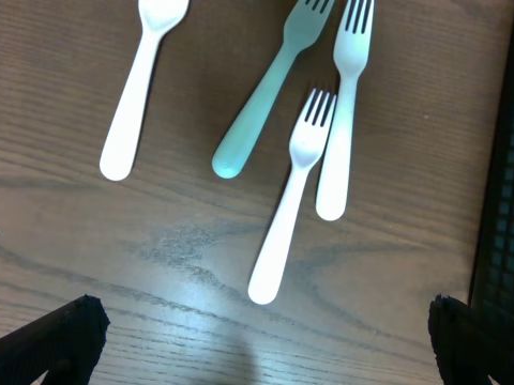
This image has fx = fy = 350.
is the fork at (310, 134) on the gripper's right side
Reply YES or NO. YES.
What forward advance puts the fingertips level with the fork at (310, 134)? Approximately 176 mm.
